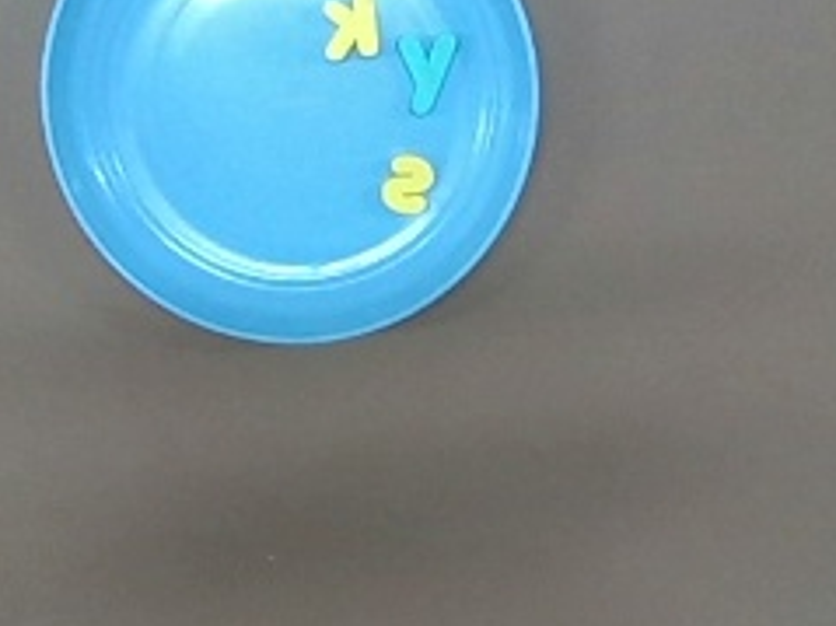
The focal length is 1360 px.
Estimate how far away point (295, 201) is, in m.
0.565
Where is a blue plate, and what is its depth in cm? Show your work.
Pixel: (292, 103)
Edges: (43, 92), (536, 92)
Size in pixels = 536 - 43 = 493 px
Real size: about 19.8 cm
Depth = focal length * real size / size in pixels = 1360 * 19.8 / 493 = 54.6 cm
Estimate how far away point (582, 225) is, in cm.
58.0
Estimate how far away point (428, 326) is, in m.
0.587
